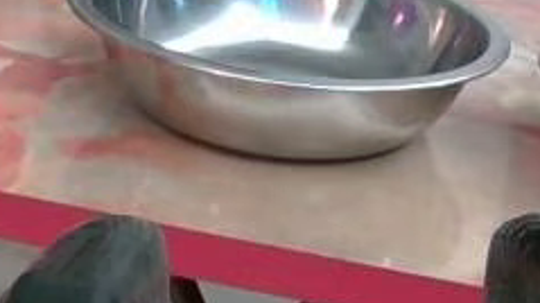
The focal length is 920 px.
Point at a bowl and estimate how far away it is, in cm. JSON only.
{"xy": [258, 50], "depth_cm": 41.8}
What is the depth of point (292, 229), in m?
0.299
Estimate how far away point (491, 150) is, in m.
0.368
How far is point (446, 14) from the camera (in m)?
0.400
